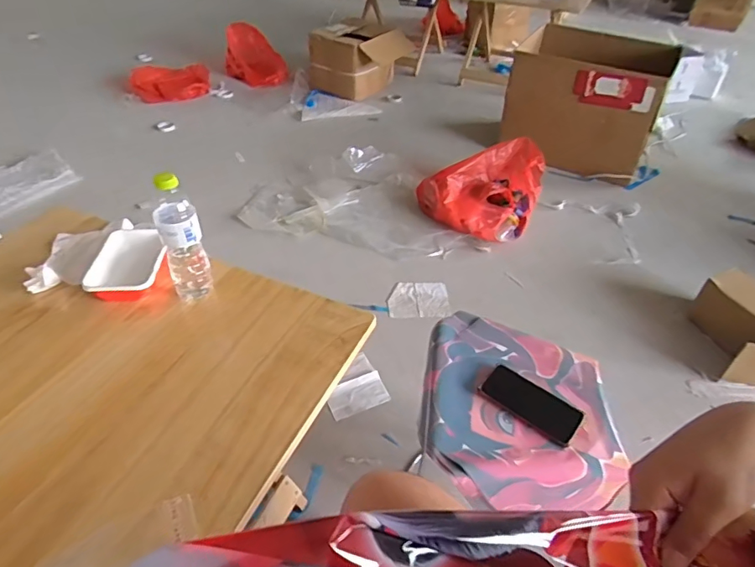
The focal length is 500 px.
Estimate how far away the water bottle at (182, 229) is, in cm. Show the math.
Edge pixels: (160, 172), (200, 298)
Real size across the view ~ 22.1 cm
Apparent size = sqrt((200 - 160)**2 + (298 - 172)**2) = 132 px
Depth = focal length * real size / apparent size = 500 * 22.1 / 132 = 83.7 cm
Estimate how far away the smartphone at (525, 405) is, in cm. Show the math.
Edge pixels: (487, 376), (575, 432)
Real size across the view ~ 18.1 cm
Apparent size = sqrt((575 - 487)**2 + (432 - 376)**2) = 104 px
Depth = focal length * real size / apparent size = 500 * 18.1 / 104 = 87.0 cm
